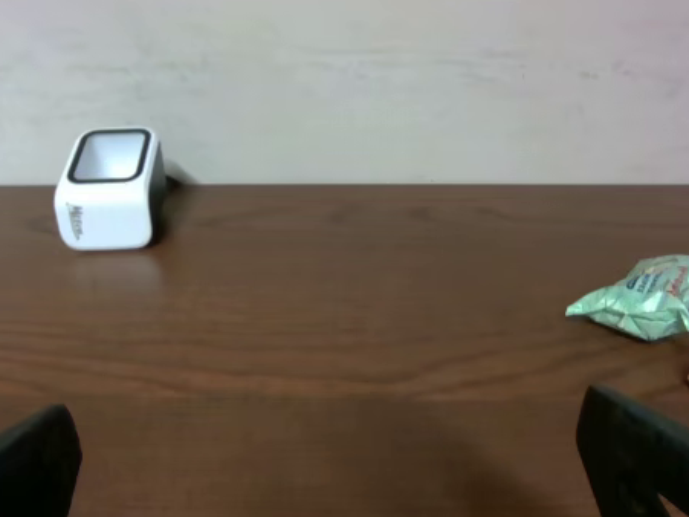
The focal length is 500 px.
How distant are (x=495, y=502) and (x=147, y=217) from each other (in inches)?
14.34

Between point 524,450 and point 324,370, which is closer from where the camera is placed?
point 524,450

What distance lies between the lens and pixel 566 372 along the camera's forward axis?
1.139 feet

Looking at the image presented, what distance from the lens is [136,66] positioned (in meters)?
0.52

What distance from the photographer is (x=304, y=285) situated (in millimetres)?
431

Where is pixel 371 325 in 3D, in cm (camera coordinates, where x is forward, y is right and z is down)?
(38.8, 2.1, 5.2)

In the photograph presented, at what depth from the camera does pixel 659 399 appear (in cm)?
32.9

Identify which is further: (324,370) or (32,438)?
(324,370)

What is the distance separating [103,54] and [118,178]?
164 mm

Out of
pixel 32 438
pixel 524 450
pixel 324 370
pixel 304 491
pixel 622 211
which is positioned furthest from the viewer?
pixel 622 211

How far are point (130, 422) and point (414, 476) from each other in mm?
174

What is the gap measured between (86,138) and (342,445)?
0.39 metres

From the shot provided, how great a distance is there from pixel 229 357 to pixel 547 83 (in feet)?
1.44

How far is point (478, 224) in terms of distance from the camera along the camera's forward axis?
0.54 meters

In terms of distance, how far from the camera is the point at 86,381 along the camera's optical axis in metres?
0.33

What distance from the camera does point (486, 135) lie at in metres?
0.57

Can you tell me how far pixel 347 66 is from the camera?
52.1 cm

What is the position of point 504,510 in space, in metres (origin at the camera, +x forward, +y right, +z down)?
(0.260, 0.083, 0.130)

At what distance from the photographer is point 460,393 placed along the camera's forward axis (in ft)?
1.08

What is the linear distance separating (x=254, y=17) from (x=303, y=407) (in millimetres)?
386

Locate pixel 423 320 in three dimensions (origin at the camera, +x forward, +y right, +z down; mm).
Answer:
(393, 62, 49)

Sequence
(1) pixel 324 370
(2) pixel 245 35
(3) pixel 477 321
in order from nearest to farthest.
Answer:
(1) pixel 324 370
(3) pixel 477 321
(2) pixel 245 35
